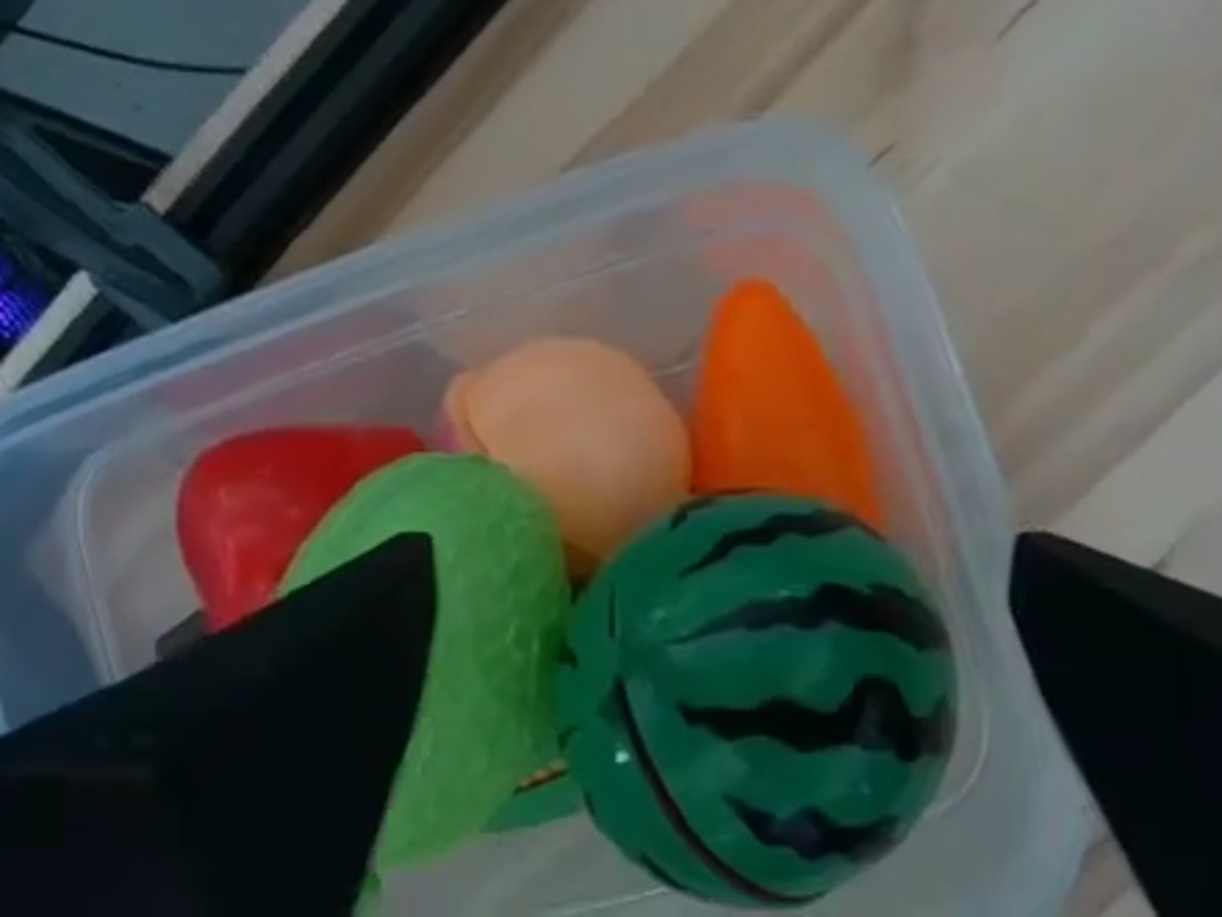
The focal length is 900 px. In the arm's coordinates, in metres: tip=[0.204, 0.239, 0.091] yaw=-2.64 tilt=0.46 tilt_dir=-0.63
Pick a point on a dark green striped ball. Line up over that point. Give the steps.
Dark green striped ball: at (768, 696)
Spot straight below the gripper: (743, 573)
Error right in the picture ≈ 0.004 m
Error up in the picture ≈ -0.016 m
Picture right, in the arm's axes = (cos(yaw), sin(yaw)) = (cos(-2.64), sin(-2.64)) = (-0.877, -0.481)
Picture up, in the arm's axes = (-sin(yaw), cos(yaw)) = (0.481, -0.877)
Move = error right · picture right + error up · picture up = 0.004 · (-0.877, -0.481) + (-0.016) · (0.481, -0.877) = (-0.011, 0.012) m
Goal = tip + move = (0.204, 0.239) + (-0.011, 0.012) = (0.193, 0.251) m
Length of the move = √((-0.011)² + 0.012²) = 0.016 m
Already lined up (within 0.02 m)? 0.016 < 0.02, so yes
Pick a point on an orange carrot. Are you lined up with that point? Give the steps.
Orange carrot: at (780, 405)
Spot straight below the gripper: (743, 573)
Error right in the picture ≈ 0.001 m
Error up in the picture ≈ 0.028 m
Picture right, in the arm's axes = (cos(yaw), sin(yaw)) = (cos(-2.64), sin(-2.64)) = (-0.877, -0.481)
Picture up, in the arm's axes = (-sin(yaw), cos(yaw)) = (0.481, -0.877)
Move = error right · picture right + error up · picture up = 0.001 · (-0.877, -0.481) + 0.028 · (0.481, -0.877) = (0.013, -0.025) m
Goal = tip + move = (0.204, 0.239) + (0.013, -0.025) = (0.217, 0.214) m
Length of the move = √(0.013² + (-0.025)²) = 0.028 m
Lined up (within 0.02 m)? 0.028 ≥ 0.02, so no
